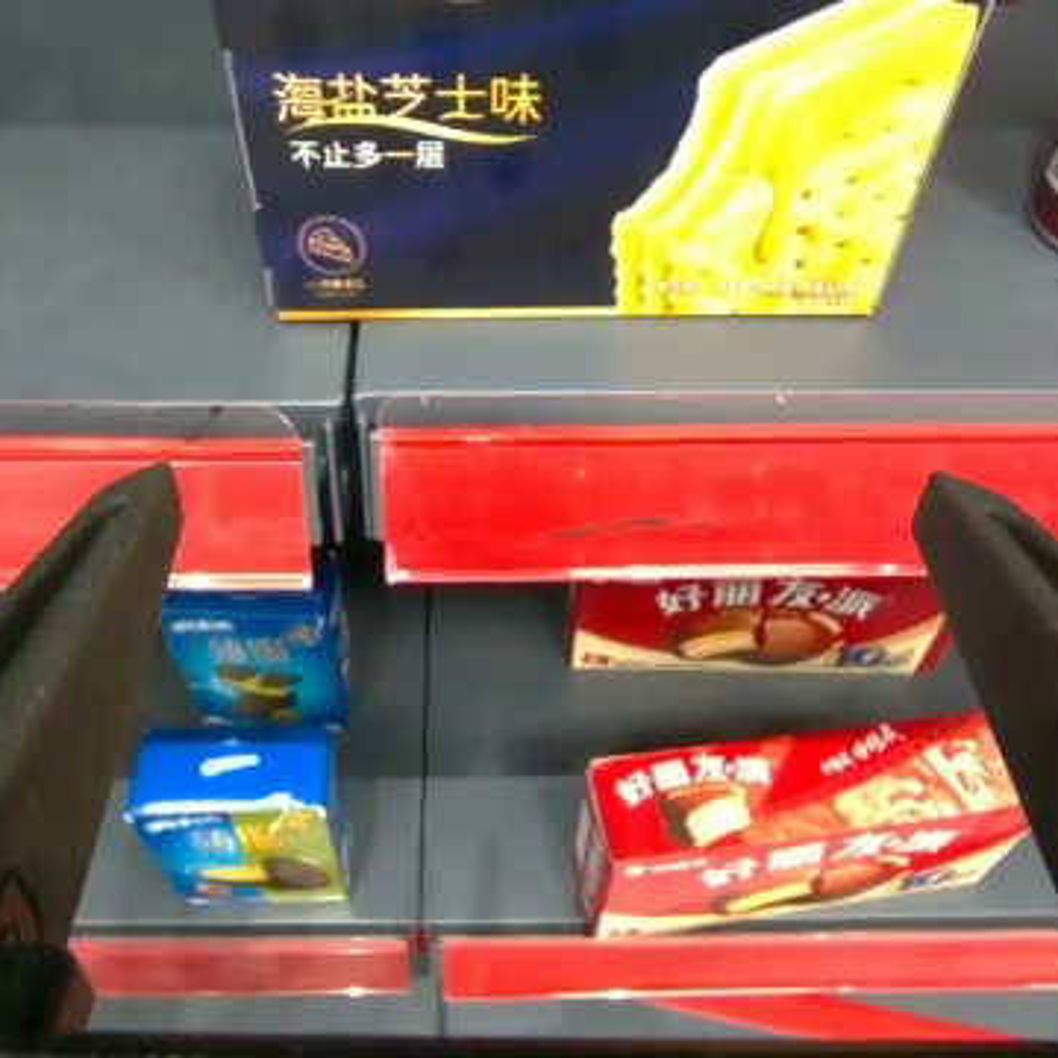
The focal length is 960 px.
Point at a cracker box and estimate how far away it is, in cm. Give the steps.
Pixel: (527, 157)
Edge pixels: (245, 160), (930, 160)
Size in pixels = 930 - 245 = 685 px
True size ≈ 15.8 cm
Distance from the camera = focal length · true size / size in pixels = 960 · 15.8 / 685 = 22.1 cm
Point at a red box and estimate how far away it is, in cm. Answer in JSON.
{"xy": [789, 621], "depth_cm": 61.2}
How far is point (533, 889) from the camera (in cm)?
56.1
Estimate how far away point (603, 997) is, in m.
0.575
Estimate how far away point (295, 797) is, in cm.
46.7
